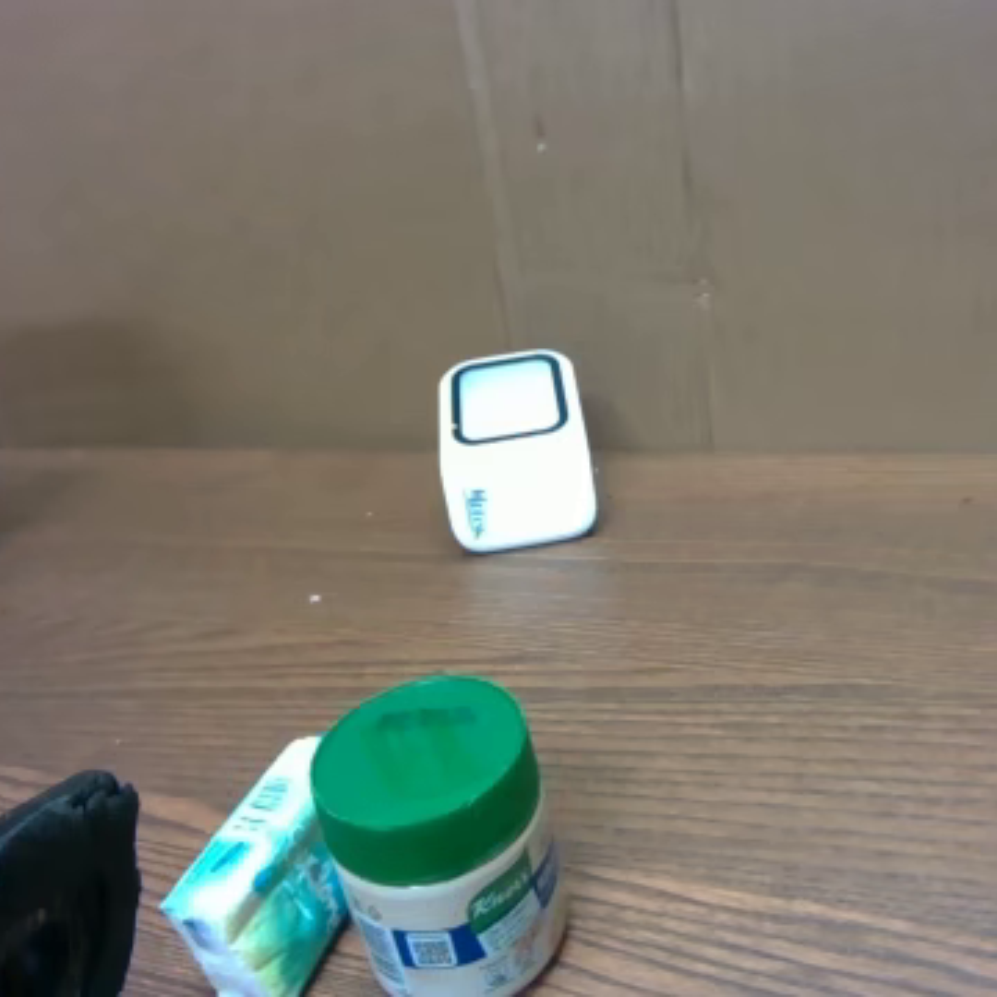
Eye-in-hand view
In image coordinates, the container located at [425, 765] lies on the following side of the gripper: left.
The vertical direction in the image that takes the gripper away from the small code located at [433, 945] is up.
Keeping the gripper fixed, to line up with it the small code would have to be pushed in this view to the right.
